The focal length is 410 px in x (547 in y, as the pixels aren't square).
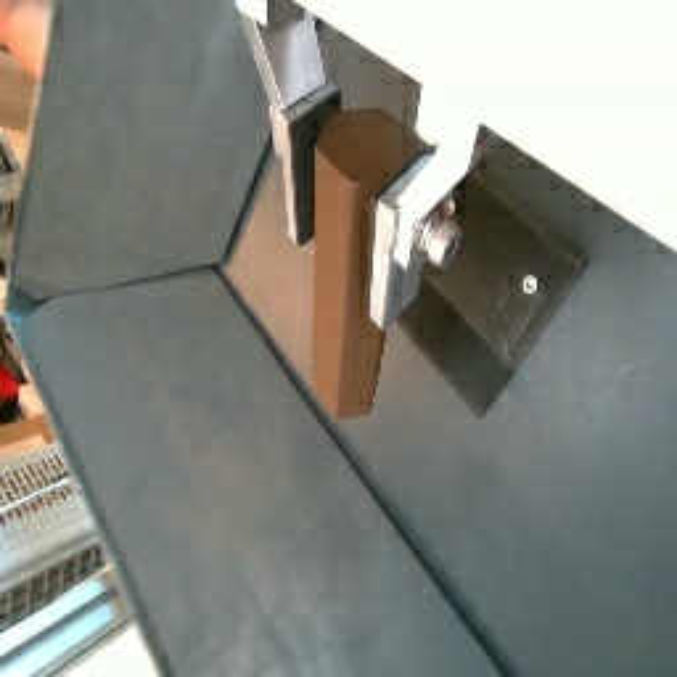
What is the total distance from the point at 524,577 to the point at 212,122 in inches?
16.44

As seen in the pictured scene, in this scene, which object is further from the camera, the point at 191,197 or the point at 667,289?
the point at 191,197

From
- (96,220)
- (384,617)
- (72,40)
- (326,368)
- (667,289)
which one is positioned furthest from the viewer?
(96,220)

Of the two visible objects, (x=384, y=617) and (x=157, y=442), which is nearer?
(x=384, y=617)

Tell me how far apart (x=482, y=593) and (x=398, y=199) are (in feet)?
1.040

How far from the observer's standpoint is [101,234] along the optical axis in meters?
0.452

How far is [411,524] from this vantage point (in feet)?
1.224

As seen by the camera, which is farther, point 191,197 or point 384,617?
point 191,197

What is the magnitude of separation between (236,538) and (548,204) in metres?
0.328

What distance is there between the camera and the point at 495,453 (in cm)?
32.8

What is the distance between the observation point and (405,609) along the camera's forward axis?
346mm

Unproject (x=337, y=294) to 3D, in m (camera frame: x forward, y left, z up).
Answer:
(0.144, -0.002, 0.011)

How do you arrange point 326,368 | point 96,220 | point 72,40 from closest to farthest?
1. point 326,368
2. point 72,40
3. point 96,220

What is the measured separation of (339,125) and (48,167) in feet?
1.366

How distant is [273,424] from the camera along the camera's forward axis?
16.13 inches

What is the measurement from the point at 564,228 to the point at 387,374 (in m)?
0.165

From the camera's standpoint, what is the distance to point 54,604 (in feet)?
1.240

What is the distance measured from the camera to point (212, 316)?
0.459 meters

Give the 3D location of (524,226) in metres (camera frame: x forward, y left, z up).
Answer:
(0.298, -0.141, 0.061)

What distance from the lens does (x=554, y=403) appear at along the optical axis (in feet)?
0.994

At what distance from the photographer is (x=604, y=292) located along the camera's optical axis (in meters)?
0.281

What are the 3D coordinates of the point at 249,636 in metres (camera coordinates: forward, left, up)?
(0.343, 0.068, -0.187)

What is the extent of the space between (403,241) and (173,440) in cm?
35.8
